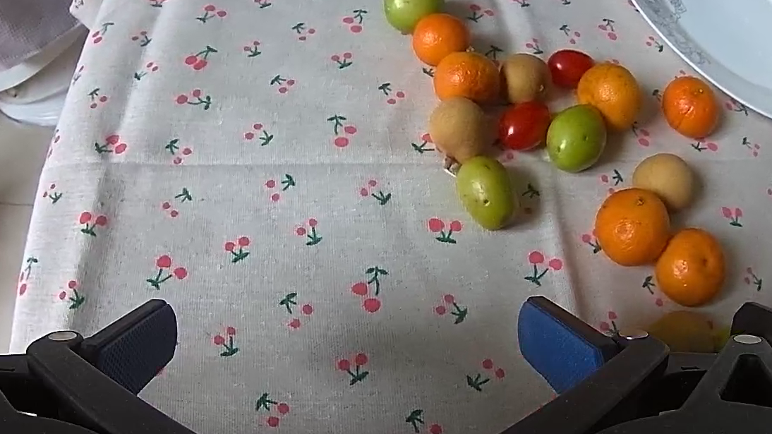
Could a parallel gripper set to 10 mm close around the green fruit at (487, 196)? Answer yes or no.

no

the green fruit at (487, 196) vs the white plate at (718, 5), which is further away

the white plate

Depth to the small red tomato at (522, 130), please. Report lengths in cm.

approximately 22 cm

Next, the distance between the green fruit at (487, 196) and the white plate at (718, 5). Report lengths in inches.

approximately 10 in

